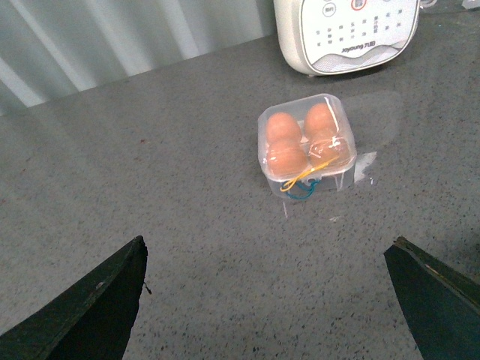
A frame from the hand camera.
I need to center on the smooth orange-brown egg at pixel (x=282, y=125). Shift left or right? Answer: right
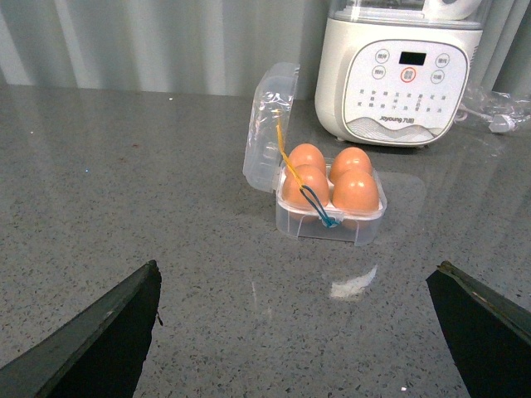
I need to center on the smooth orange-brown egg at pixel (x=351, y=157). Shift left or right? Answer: right
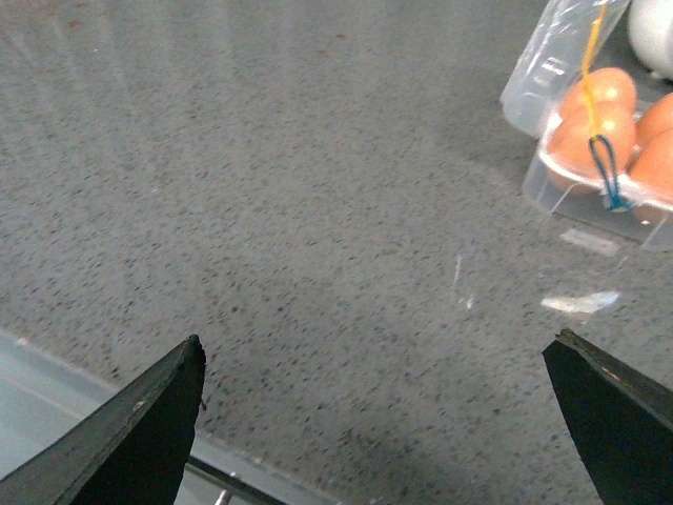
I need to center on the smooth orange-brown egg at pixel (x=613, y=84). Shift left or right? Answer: right
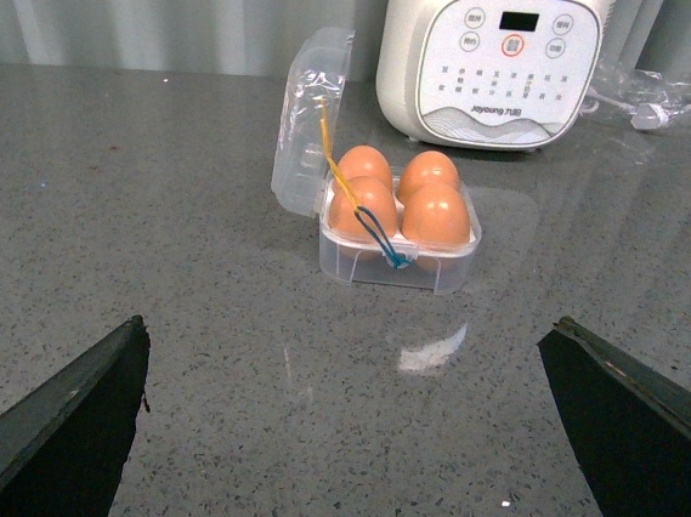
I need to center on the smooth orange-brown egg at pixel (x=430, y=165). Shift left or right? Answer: right
